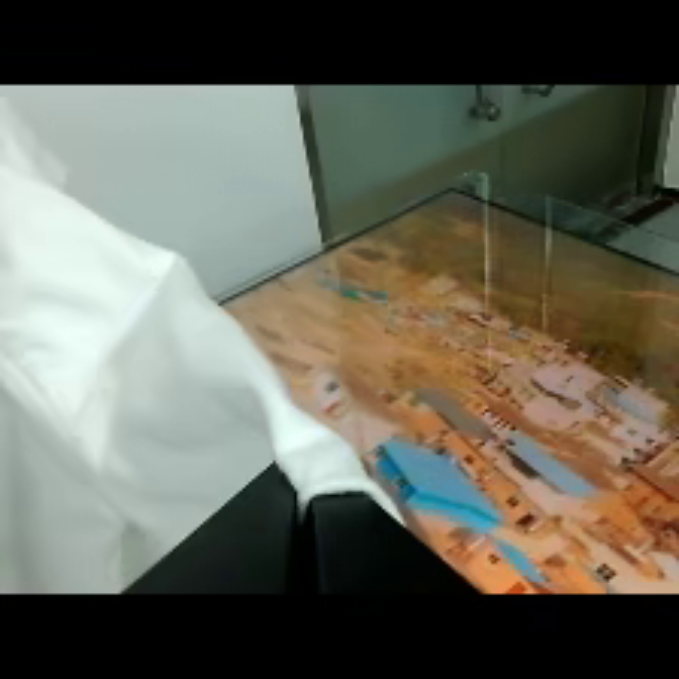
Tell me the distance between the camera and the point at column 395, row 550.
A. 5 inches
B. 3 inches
A. 5 inches
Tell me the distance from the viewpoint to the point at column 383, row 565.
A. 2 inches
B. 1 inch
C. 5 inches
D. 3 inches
C. 5 inches
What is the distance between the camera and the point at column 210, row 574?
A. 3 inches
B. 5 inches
B. 5 inches
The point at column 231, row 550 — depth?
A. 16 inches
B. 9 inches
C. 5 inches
C. 5 inches
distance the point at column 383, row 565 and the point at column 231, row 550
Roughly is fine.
1 inch
